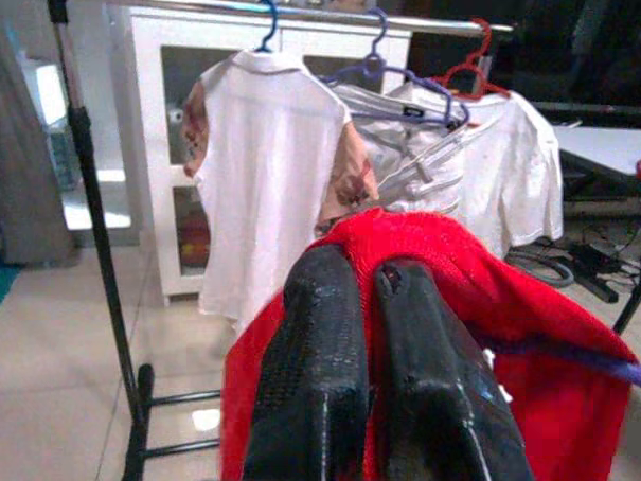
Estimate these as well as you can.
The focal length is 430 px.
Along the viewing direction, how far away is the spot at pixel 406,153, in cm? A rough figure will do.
around 77cm
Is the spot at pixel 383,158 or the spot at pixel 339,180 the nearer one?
the spot at pixel 339,180
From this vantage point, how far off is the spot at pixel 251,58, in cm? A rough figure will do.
around 68cm
